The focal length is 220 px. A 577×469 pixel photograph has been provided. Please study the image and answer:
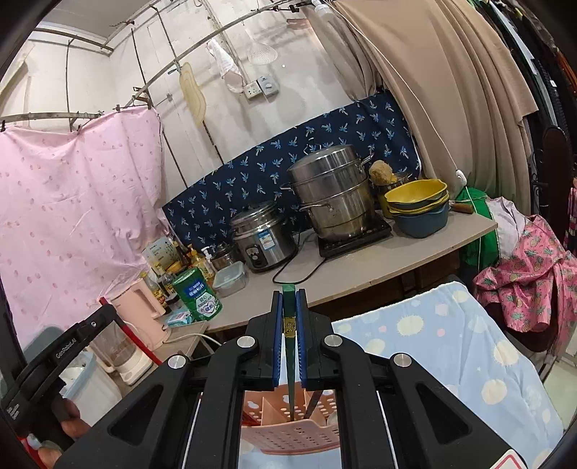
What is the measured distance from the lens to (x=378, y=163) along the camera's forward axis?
32.16 inches

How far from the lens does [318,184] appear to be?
0.73m

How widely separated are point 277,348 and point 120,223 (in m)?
1.18

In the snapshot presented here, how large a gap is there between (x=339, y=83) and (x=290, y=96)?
0.29 m

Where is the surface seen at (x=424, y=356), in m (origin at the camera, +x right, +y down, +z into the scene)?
(0.253, 0.214, 0.324)

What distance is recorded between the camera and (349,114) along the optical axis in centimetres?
94.2

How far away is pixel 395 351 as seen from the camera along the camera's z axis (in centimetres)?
37.2

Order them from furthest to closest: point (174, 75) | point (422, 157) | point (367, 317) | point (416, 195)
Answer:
point (174, 75) > point (422, 157) > point (416, 195) > point (367, 317)

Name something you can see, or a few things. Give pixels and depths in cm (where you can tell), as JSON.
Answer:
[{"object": "green chopstick", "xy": [290, 360]}, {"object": "pink basket", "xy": [292, 429], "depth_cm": 20.4}]

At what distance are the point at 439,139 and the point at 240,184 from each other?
1016 mm

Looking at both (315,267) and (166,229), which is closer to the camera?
(315,267)

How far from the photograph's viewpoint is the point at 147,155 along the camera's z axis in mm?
1043

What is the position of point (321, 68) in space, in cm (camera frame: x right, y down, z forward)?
(17.5, -96.8, 95.6)

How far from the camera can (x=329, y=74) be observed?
968 millimetres

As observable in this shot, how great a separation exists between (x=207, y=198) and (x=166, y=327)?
727 millimetres

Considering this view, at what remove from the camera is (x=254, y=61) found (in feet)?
2.62

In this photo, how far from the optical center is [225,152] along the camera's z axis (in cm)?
116.5

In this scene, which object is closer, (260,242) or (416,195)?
(416,195)
